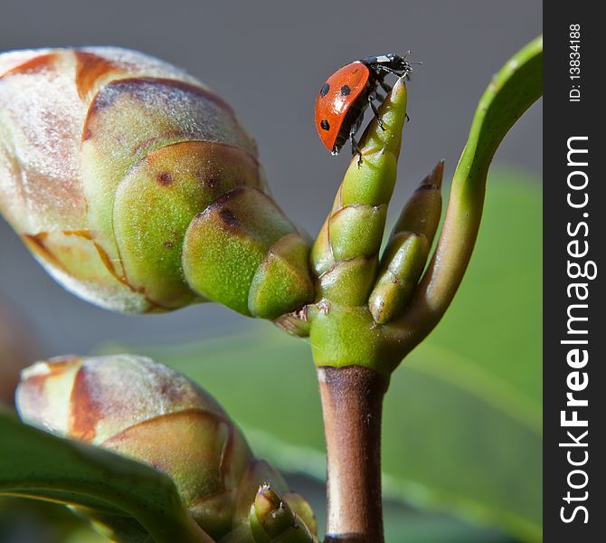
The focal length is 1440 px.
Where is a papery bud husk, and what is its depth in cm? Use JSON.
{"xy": [149, 433], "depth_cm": 8.5}
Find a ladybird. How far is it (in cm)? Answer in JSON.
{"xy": [354, 99], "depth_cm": 9.6}
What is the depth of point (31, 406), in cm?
8.9
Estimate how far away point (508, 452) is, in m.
0.136
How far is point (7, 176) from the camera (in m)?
0.088
